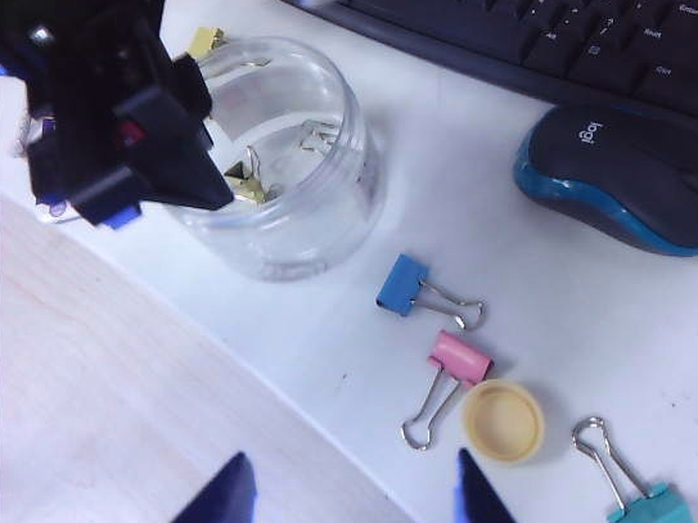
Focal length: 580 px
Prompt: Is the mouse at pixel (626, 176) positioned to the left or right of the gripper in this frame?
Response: right

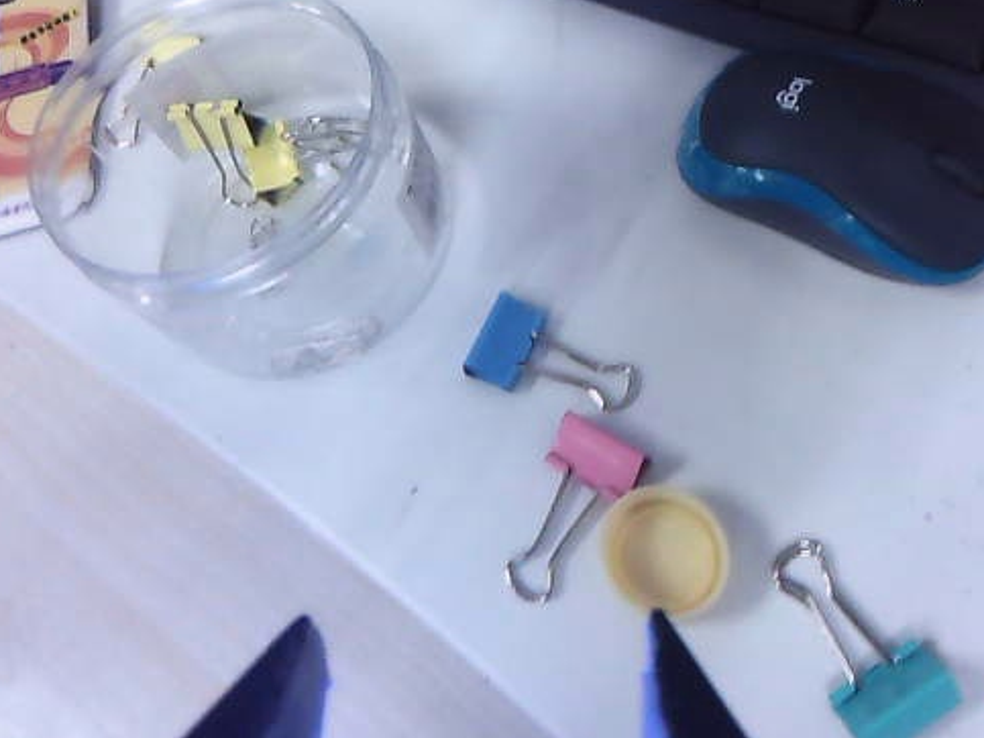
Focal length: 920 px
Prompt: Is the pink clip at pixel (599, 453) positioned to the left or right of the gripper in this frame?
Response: right

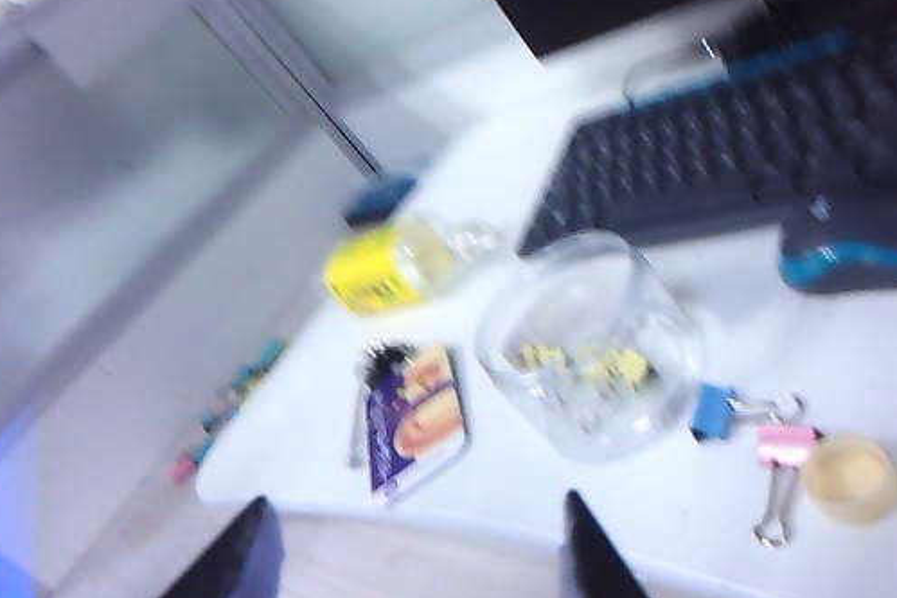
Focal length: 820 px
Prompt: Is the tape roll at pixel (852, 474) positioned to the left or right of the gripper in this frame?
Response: right

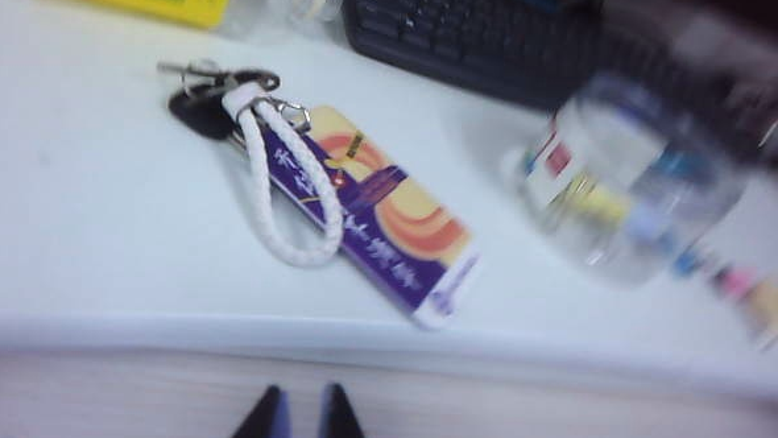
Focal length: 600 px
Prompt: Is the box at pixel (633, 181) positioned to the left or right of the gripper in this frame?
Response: right

